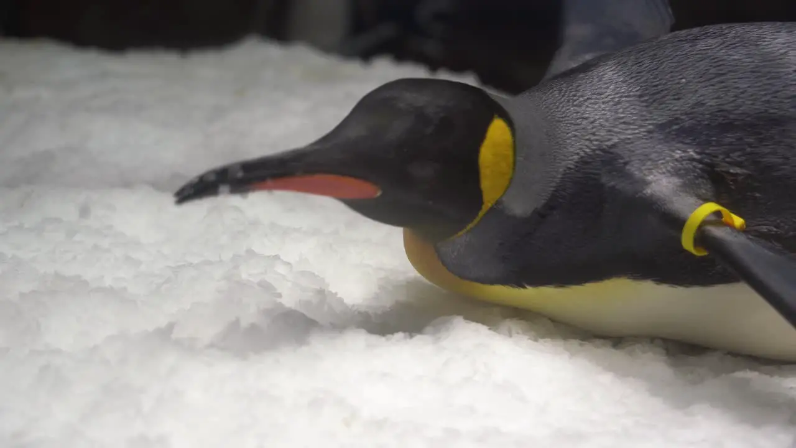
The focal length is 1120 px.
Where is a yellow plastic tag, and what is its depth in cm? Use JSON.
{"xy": [699, 221], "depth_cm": 68.8}
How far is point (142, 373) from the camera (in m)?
0.694
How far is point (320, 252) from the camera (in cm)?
92.9
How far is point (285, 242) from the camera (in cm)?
94.1
